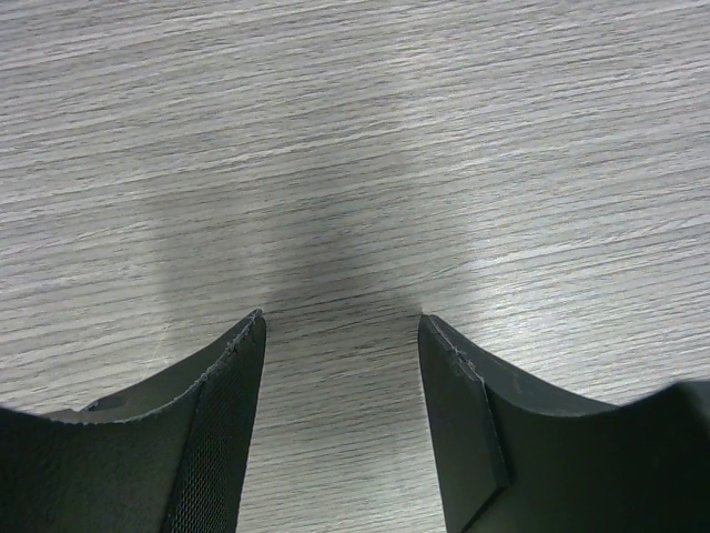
Comparing pixel (449, 360) and pixel (2, 332), the smaller distance from the camera belongs to pixel (449, 360).
From the lens, pixel (514, 339) is about 156 millimeters away.
Pixel (221, 305) and pixel (449, 360) sit about 84 millimeters from each other.
The distance from pixel (359, 60) to pixel (514, 339) is 112 millimeters.
